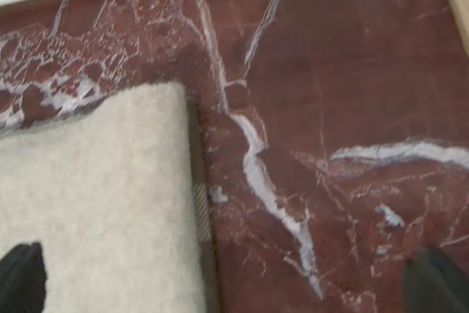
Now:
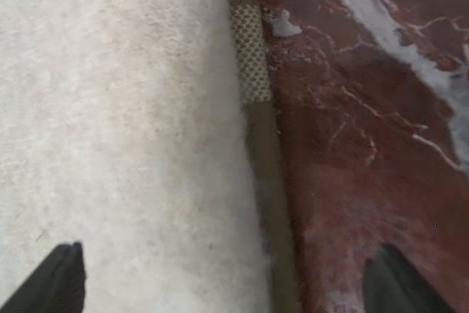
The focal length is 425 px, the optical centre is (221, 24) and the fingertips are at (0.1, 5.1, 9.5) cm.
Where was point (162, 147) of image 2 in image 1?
[158, 266]
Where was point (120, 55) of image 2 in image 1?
[135, 212]
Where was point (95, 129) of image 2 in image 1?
[113, 258]
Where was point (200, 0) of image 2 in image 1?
[180, 182]
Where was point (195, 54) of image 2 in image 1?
[178, 212]
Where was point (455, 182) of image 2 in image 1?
[303, 282]
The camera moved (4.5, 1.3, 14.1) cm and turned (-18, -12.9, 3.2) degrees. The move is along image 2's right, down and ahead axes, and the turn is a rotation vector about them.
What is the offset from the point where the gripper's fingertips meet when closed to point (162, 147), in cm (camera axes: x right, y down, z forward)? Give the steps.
Match in image 1: (158, 266)
Lens distortion: small
Corrected for the turn = (158, 266) rotated by (18, 12.9, -3.2) degrees = (265, 111)
Shift in x = 265 − 162 = 103 px
Pixels from centre = 265 − 221 = 44 px
Depth = (focal length × move right − pixels from centre × move ahead) ÷ shift = (425 × 4.5 − 44 × 14.1) ÷ 103 = (1912.5 − 620.4) ÷ 103 = 1292.1 ÷ 103 = 12.5 cm
Right of the camera ≈ -1.7 cm
Down from the camera ≈ 3.4 cm
From the fingertips = (right, down, depth) − fingertips = (-1.7, 3.4, 12.5) − (0.1, 5.1, 9.5) = (-1.8, -1.7, 3.0) cm
Is that point where the fingertips would close? no
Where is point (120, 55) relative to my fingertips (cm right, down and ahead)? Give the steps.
Match in image 1: (135, 212)
Lens distortion: small
Corrected for the turn = (135, 212) rotated by (18, 12.9, -3.2) degrees = (242, 67)
Shift in x = 242 − 120 = 122 px
Pixels from centre = 242 − 221 = 21 px
Depth = (focal length × move right − pixels from centre × move ahead) ÷ shift = (425 × 4.5 − 21 × 14.1) ÷ 122 = (1912.5 − 296.1) ÷ 122 = 1616.4 ÷ 122 = 13.2 cm
Right of the camera = (x − centre x) × depth ÷ focal length = (120 − 221) × 13.2 ÷ 425 = -3.1 cm
Down from the camera = (y − centre y) × depth ÷ focal length = (55 − 24) × 13.2 ÷ 425 = 1.0 cm
From the fingertips = (right, down, depth) − fingertips = (-3.1, 1.0, 13.2) − (0.1, 5.1, 9.5) = (-3.2, -4.1, 3.7) cm
Is that point where the fingertips would close? no
